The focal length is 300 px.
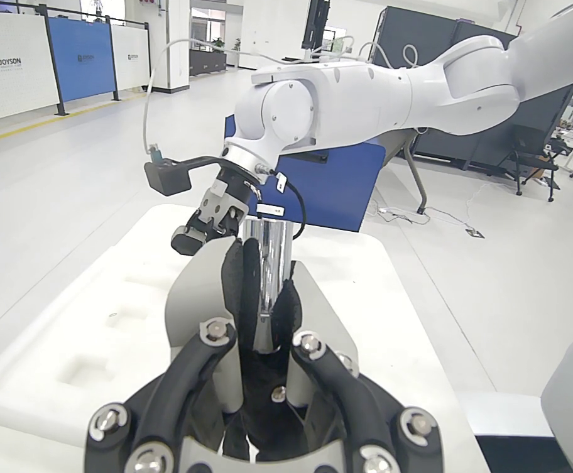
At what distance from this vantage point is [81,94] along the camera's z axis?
4.042m

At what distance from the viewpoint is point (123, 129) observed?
11.432ft

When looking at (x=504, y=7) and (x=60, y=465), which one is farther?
(x=504, y=7)

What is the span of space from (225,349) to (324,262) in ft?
1.935

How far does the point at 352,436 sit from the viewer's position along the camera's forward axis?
6.2 cm

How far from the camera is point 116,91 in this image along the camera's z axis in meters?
4.795

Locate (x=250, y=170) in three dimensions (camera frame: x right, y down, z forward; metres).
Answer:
(-0.049, -0.089, 0.417)

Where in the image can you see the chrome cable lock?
[269,264]

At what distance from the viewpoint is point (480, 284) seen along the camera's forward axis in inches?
76.16

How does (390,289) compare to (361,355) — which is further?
(390,289)

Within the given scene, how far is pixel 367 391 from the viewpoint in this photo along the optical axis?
7.5 centimetres

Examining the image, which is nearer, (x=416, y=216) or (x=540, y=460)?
(x=540, y=460)

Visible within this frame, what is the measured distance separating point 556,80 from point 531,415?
74.2 cm

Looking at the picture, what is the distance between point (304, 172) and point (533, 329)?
1.694 meters

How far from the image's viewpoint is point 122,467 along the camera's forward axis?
56 millimetres

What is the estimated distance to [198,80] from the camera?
7138 millimetres

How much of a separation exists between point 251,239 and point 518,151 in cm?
502.3

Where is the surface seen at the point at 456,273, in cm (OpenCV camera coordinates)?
(110.6, 24.1, 199.9)
